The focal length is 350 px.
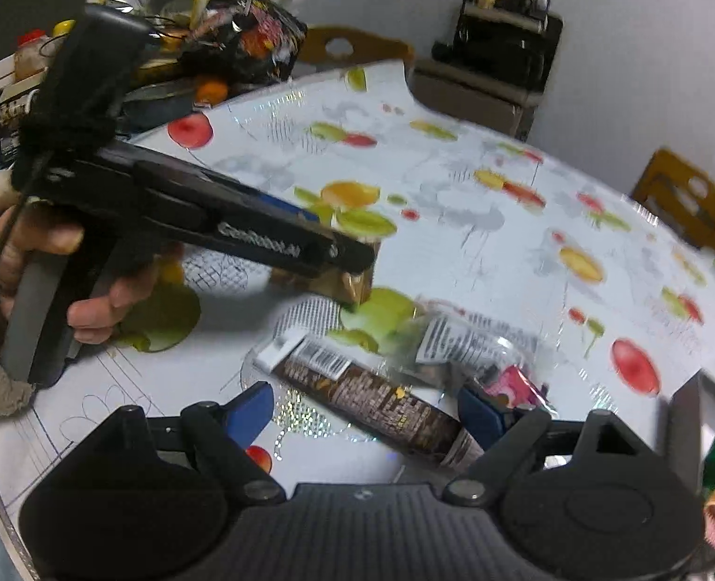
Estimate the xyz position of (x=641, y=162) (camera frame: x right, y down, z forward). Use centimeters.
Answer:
(109.3, -51.0, 94.1)

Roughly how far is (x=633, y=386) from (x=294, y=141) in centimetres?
43.3

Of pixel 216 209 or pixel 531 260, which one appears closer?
pixel 216 209

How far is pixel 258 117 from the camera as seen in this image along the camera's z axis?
396mm

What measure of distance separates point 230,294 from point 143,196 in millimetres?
116

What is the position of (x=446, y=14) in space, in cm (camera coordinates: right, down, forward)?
(37.0, -117.2, 109.3)

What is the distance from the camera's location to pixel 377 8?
1.218 meters

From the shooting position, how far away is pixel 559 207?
1.291ft

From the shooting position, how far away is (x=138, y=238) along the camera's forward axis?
0.425 ft

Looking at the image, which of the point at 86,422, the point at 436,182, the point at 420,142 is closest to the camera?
the point at 86,422

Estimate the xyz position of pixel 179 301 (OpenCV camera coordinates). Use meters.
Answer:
(-0.113, 0.006, 0.201)

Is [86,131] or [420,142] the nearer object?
[86,131]

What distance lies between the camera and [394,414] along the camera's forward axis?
14.9 cm

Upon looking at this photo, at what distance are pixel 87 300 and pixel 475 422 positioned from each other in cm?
17.4

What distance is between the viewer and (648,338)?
0.236m

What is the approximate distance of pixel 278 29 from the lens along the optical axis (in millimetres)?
474

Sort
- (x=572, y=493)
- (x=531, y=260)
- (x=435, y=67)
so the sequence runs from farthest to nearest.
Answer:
(x=435, y=67) > (x=531, y=260) > (x=572, y=493)

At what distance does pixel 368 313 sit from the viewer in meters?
0.216

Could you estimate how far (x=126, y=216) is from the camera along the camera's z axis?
105 millimetres

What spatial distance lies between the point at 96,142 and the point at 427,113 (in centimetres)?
64.1

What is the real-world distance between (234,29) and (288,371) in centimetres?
53.1

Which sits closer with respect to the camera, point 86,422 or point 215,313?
point 86,422

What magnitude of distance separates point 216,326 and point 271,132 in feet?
0.984
